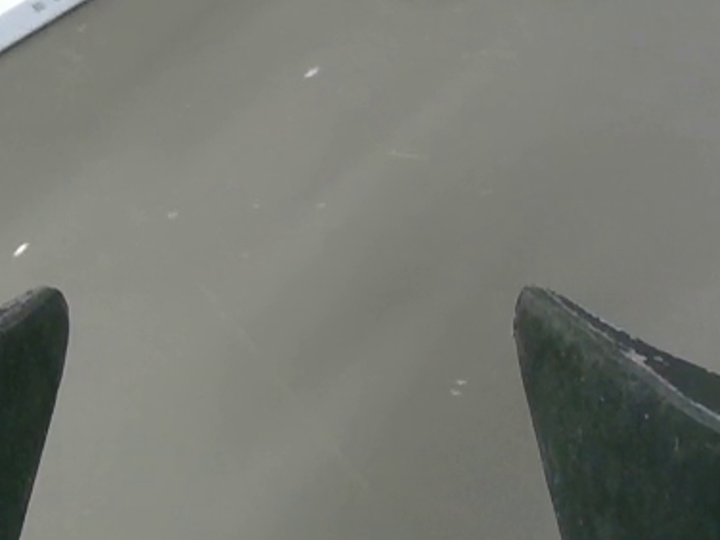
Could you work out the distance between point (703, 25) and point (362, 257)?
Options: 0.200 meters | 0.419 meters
0.200 meters
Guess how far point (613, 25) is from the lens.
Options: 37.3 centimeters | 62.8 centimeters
37.3 centimeters
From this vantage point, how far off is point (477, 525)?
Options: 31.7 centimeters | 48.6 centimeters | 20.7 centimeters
31.7 centimeters
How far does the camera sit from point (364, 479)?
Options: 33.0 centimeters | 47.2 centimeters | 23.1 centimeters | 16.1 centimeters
33.0 centimeters
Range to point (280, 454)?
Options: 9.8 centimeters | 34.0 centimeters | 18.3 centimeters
34.0 centimeters
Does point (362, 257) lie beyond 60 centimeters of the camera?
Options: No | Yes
No
